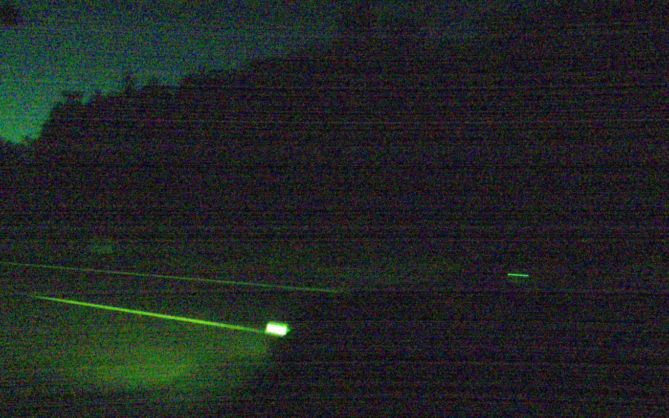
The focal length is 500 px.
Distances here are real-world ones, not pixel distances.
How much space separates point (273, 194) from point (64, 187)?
22332mm

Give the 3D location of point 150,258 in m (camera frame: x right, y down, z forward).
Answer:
(-7.34, 1.91, 21.14)

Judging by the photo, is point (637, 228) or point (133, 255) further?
point (133, 255)

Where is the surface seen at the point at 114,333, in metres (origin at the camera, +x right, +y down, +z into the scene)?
(-3.08, 1.70, 7.46)

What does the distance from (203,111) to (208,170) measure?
8.39 meters

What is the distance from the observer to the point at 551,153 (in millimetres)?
18192

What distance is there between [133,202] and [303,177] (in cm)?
1393

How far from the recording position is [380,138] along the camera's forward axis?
21.8m

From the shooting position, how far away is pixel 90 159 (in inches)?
1667

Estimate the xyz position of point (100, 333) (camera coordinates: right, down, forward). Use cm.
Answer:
(-328, 170, 748)

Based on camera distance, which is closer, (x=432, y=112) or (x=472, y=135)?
(x=472, y=135)

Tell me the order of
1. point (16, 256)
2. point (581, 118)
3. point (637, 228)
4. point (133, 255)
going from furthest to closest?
point (581, 118) → point (16, 256) → point (133, 255) → point (637, 228)

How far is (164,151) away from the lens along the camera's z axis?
106ft

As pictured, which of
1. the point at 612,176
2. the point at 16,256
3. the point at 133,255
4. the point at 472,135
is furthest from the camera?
the point at 16,256

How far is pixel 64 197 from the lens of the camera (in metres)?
39.4

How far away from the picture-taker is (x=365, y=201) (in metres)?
20.9

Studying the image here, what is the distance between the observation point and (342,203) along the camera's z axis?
21767mm

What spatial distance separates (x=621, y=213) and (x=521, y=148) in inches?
183

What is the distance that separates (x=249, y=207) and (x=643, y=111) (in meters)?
22.4

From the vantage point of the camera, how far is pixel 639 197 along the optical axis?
1477cm

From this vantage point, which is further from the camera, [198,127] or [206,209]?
[198,127]

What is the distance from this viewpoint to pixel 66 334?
7422 millimetres

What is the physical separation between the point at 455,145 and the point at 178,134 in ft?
83.7
